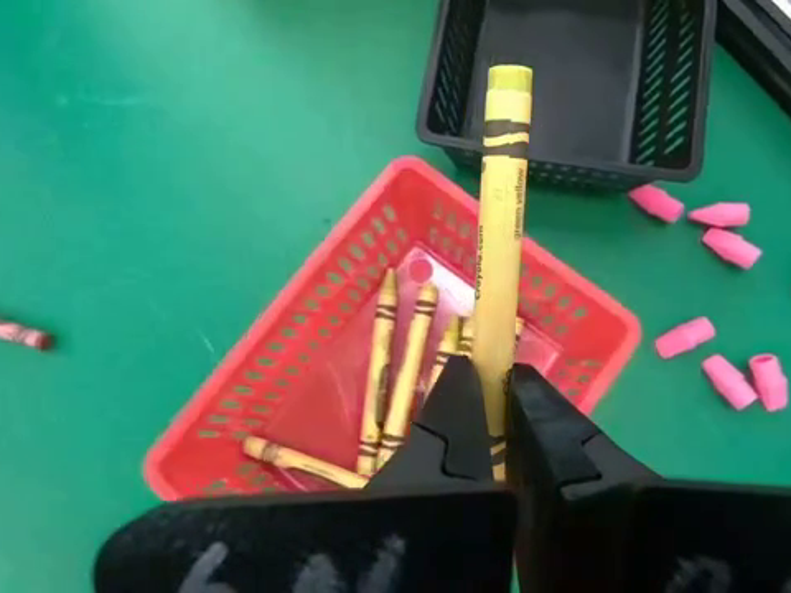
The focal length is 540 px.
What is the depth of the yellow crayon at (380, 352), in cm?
23.6
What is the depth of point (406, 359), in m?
0.238
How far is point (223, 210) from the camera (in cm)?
26.7
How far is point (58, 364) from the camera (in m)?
0.254
